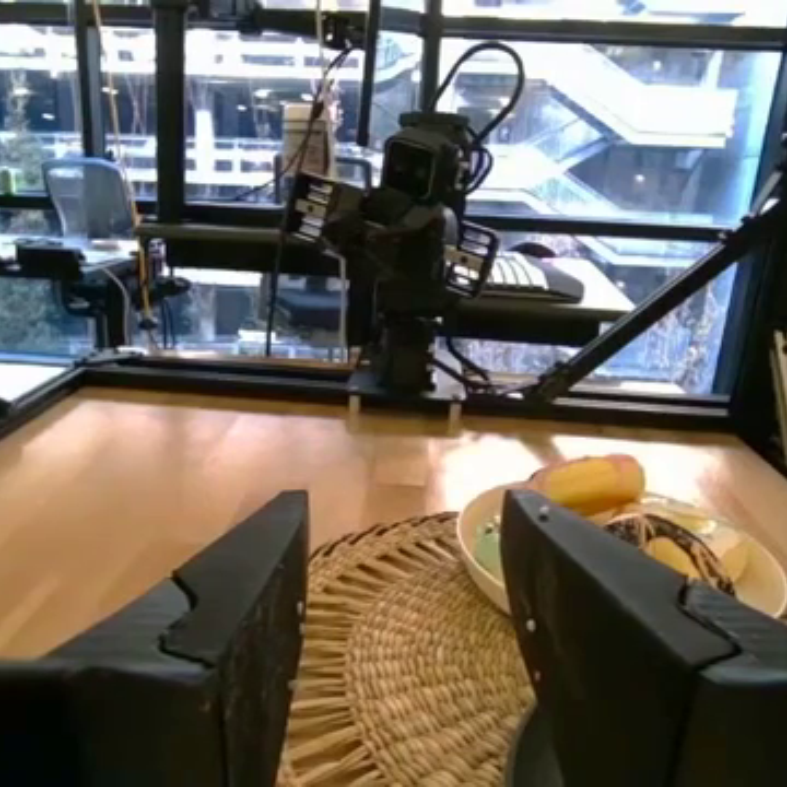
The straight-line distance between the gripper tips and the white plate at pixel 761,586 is 39 centimeters.
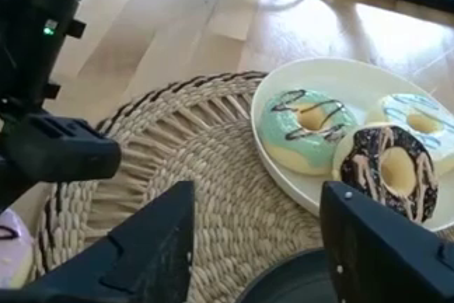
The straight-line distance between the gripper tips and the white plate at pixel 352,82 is 36 centimeters.
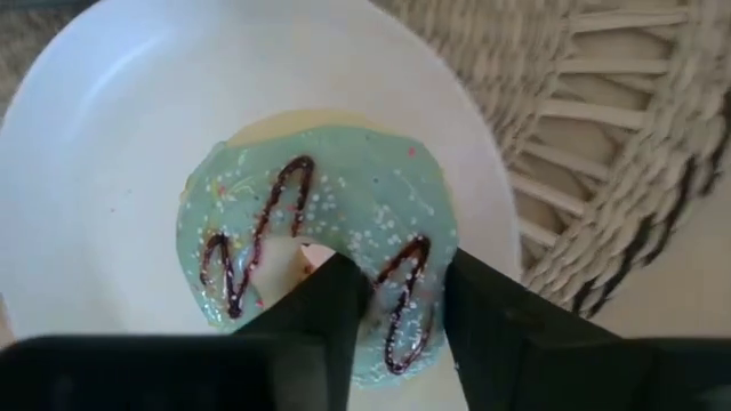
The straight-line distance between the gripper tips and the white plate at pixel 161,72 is 12 centimeters.
